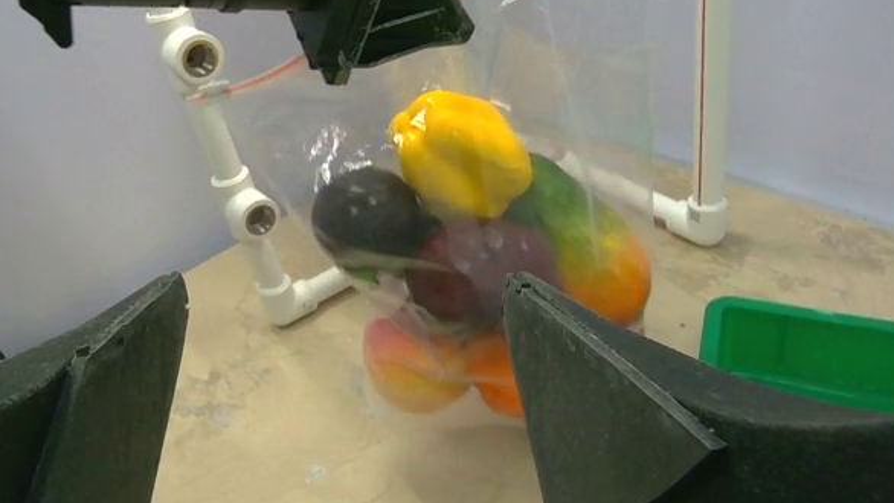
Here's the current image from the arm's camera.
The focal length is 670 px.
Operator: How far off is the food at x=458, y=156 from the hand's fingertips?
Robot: 8.9 inches
